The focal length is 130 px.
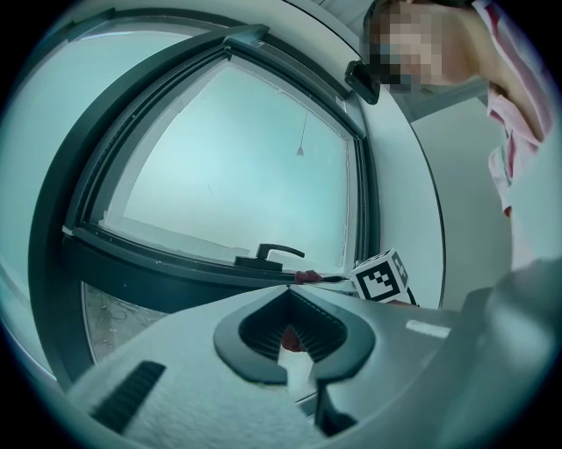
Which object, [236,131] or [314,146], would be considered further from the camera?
[314,146]

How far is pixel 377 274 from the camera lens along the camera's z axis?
16.1 cm

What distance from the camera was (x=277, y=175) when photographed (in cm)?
39.6

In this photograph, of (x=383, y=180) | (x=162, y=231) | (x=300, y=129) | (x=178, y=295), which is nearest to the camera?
(x=178, y=295)

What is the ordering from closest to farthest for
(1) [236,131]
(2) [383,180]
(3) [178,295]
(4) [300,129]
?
(3) [178,295] → (1) [236,131] → (4) [300,129] → (2) [383,180]

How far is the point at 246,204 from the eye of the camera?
1.097ft

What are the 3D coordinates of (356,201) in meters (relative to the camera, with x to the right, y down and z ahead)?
(0.329, -0.094, 0.551)

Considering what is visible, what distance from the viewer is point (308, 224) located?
0.44 metres

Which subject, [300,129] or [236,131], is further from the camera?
[300,129]

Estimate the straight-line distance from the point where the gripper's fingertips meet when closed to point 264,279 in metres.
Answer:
0.17

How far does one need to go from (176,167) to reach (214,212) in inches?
5.73

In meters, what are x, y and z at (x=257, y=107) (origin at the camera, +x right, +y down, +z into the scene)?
(-0.094, -0.417, 0.389)

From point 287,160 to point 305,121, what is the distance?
0.880 ft

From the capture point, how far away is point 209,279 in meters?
0.20

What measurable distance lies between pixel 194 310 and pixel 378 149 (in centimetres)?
90.7

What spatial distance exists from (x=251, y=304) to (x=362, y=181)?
2.178 feet

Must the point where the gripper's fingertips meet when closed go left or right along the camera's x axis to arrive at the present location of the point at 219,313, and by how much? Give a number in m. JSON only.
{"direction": "left", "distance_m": 0.046}

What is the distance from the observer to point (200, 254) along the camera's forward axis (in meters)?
0.26

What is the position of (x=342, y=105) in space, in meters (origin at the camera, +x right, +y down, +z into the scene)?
(0.482, -0.967, 0.838)

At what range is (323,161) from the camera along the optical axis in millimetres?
527

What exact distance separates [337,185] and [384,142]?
0.42m

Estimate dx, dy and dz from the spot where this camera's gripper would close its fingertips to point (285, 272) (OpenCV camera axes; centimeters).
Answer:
(-0.3, 7.6, 21.7)

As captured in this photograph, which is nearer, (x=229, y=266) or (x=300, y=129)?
(x=229, y=266)

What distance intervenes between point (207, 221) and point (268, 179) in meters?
0.20

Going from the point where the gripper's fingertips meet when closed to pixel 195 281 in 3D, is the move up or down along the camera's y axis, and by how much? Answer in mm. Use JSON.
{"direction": "down", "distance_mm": 50}

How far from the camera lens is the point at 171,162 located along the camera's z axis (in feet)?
0.81

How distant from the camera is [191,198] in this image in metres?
0.27
